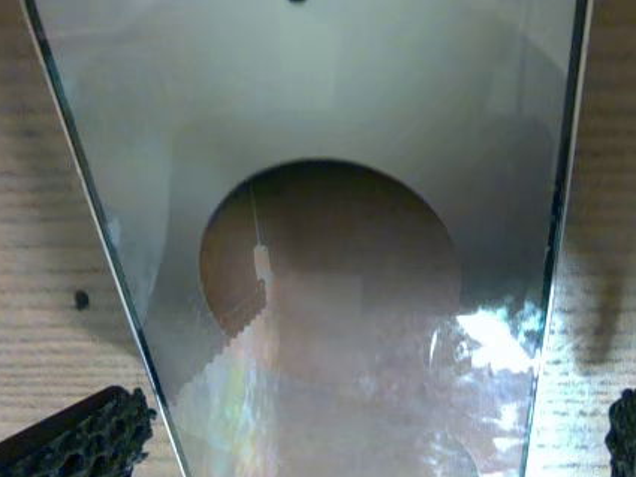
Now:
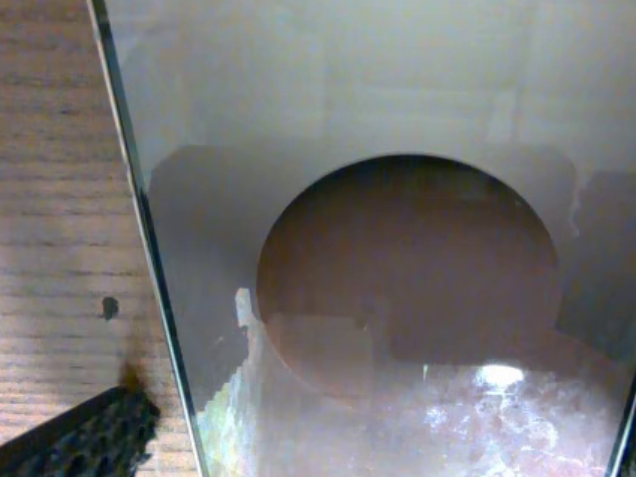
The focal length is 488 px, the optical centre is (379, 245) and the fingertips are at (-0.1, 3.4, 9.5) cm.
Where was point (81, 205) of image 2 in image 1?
[49, 213]
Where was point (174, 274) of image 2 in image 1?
[134, 272]
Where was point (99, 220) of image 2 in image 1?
[65, 225]
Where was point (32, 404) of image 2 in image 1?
[24, 386]
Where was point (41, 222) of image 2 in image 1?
[16, 228]
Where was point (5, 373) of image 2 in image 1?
out of view
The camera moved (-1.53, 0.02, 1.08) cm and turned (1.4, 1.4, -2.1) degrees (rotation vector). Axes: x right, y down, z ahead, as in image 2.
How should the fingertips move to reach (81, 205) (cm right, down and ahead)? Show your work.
Match in image 1: (49, 213)
Lens distortion: small
With the camera's turn undone = (49, 213) rotated by (-1.4, -1.4, 2.1) degrees = (33, 212)
Parallax in x = 33 − 81 = -48 px
Pixels from centre = 33 − 379 = -346 px
Depth = (focal length × move right − pixels from centre × move ahead) ÷ parallax = (488 × (-1.53) − (-346) × 1.08) ÷ (-48) = (-746.64 − (-373.68)) ÷ (-48) = -372.96 ÷ (-48) = 7.8 cm
Right of the camera = (x − centre x) × depth ÷ focal length = (81 − 379) × 7.8 ÷ 488 = -4.8 cm
Down from the camera = (y − centre y) × depth ÷ focal length = (205 − 245) × 7.8 ÷ 488 = -0.6 cm
From the fingertips = (right, down, depth) − fingertips = (-4.8, -0.6, 7.8) − (-0.1, 3.4, 9.5) = (-4.7, -4.0, -1.7) cm
If I closed now, would that point be between the fingertips? no
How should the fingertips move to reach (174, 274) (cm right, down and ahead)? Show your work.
Match in image 1: (134, 272)
Lens distortion: small
With the camera's turn undone = (134, 272) rotated by (-1.4, -1.4, 2.1) degrees = (117, 275)
Parallax in x = 117 − 174 = -57 px
Pixels from centre = 117 − 379 = -262 px
Depth = (focal length × move right − pixels from centre × move ahead) ÷ parallax = (488 × (-1.53) − (-262) × 1.08) ÷ (-57) = (-746.64 − (-282.96)) ÷ (-57) = -463.68 ÷ (-57) = 8.1 cm
Right of the camera = (x − centre x) × depth ÷ focal length = (174 − 379) × 8.1 ÷ 488 = -3.4 cm
Down from the camera = (y − centre y) × depth ÷ focal length = (274 − 245) × 8.1 ÷ 488 = 0.5 cm
From the fingertips = (right, down, depth) − fingertips = (-3.4, 0.5, 8.1) − (-0.1, 3.4, 9.5) = (-3.3, -2.9, -1.4) cm
If I closed now, would that point be between the fingertips? no
